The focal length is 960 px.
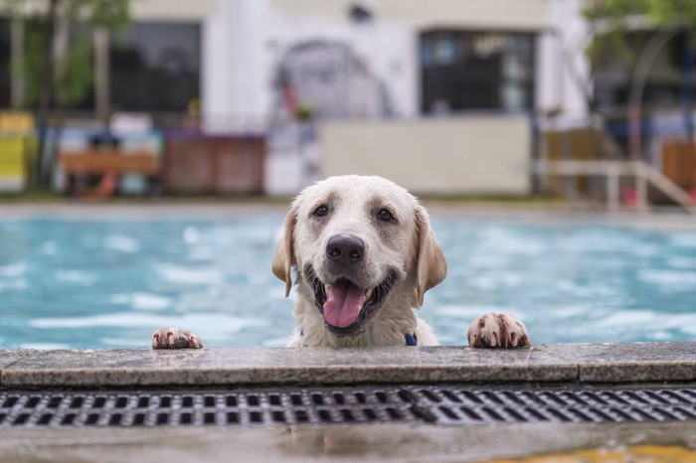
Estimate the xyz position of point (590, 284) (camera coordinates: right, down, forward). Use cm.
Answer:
(255, 56, 1009)

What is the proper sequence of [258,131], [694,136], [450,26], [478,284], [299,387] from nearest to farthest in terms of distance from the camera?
[299,387] → [478,284] → [694,136] → [258,131] → [450,26]

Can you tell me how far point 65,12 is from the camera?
21703 mm

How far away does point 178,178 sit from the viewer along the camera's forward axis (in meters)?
22.2

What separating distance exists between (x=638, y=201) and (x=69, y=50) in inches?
591

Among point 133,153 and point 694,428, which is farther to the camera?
point 133,153

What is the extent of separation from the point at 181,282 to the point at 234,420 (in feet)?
24.4

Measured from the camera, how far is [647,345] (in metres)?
3.99

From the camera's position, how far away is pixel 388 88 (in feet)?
91.0

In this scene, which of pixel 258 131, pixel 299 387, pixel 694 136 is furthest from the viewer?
pixel 258 131

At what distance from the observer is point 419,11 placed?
1101 inches

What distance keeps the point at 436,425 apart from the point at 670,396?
36.9 inches

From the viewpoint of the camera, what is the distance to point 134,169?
828 inches

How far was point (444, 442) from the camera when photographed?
112 inches

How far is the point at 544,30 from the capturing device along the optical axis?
28.6m

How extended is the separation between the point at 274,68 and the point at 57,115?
6.18m

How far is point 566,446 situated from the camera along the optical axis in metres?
2.79

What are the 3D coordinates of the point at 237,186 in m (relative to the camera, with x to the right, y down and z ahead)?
(-2.63, -1.07, 22.75)

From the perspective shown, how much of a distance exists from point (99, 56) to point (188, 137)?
5144 millimetres

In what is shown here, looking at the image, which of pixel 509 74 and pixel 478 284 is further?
pixel 509 74

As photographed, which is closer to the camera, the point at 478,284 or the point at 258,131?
the point at 478,284

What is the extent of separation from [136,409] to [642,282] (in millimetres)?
8111

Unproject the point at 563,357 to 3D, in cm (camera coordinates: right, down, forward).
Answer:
(83, 49, 371)
